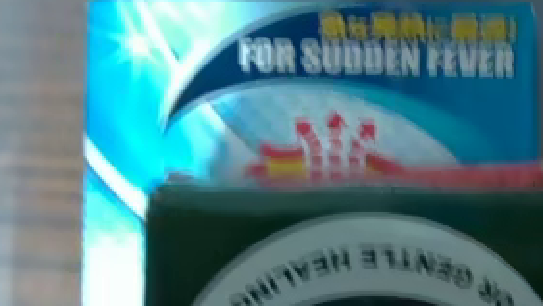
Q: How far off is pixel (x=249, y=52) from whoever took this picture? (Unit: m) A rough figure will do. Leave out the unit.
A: 0.15
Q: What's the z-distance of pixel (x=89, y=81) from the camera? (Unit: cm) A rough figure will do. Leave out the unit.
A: 15
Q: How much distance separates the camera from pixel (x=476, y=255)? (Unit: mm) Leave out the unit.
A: 74
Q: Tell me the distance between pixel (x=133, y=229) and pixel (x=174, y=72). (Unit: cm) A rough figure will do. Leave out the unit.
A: 4
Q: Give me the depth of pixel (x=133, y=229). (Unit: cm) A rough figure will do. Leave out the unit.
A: 14
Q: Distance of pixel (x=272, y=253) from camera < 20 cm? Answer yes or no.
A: Yes.
